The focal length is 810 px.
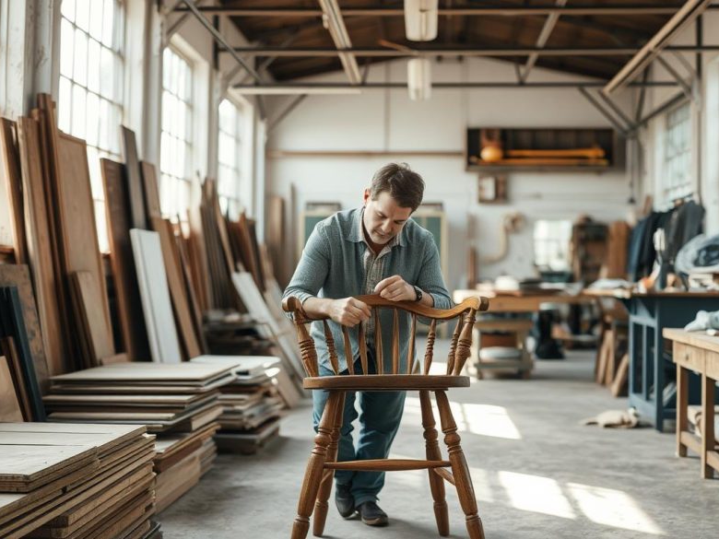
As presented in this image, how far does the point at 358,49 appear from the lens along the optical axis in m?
9.12

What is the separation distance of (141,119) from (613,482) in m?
5.06

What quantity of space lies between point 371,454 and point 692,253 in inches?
151

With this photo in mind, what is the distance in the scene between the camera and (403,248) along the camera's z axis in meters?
3.30

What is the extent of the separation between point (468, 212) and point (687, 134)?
4190 mm

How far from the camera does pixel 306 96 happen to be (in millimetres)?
14605

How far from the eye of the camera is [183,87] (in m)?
9.40

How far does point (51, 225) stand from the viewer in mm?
4813

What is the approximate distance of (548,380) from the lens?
8952 mm

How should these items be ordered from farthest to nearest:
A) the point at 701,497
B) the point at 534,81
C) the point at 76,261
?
the point at 534,81
the point at 76,261
the point at 701,497

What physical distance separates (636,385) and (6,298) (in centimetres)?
492

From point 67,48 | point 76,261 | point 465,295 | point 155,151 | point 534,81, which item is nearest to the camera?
point 76,261

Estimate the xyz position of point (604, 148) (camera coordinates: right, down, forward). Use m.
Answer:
(4.38, -2.16, 14.35)

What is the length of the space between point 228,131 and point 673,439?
8121 millimetres

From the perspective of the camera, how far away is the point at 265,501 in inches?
154

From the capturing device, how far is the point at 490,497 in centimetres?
397

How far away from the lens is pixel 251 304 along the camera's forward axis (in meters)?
8.33

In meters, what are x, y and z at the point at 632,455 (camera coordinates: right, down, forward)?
(1.69, 1.16, 4.97)

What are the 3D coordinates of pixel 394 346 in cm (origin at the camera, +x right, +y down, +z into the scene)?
(13, 29, 309)

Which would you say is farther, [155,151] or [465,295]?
[465,295]

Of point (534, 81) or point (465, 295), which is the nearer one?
point (465, 295)

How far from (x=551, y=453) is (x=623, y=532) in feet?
5.46

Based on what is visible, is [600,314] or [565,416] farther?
[600,314]
